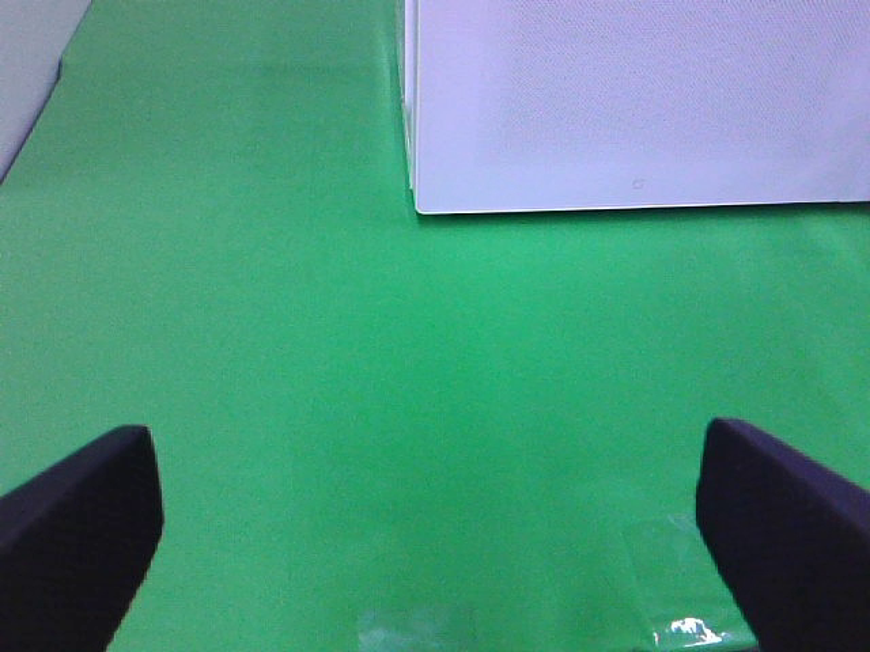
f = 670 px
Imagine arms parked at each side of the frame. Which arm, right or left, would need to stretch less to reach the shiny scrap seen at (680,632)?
Right
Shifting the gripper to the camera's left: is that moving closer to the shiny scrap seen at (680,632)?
No
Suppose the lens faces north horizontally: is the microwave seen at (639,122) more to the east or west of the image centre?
East
